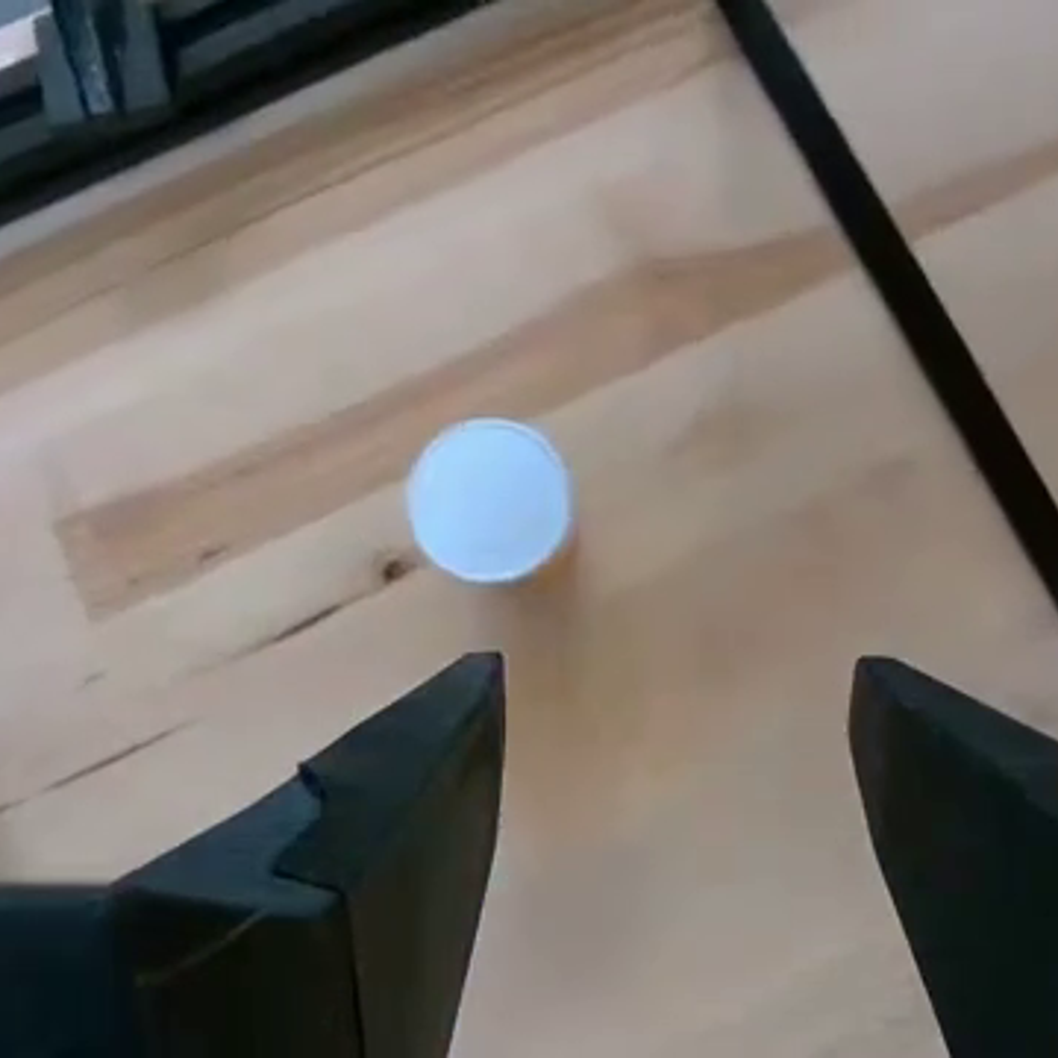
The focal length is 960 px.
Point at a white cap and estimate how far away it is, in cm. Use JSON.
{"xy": [489, 486], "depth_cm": 15.1}
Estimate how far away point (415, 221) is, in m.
0.22
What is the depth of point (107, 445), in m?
0.22
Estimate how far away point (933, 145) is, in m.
0.23
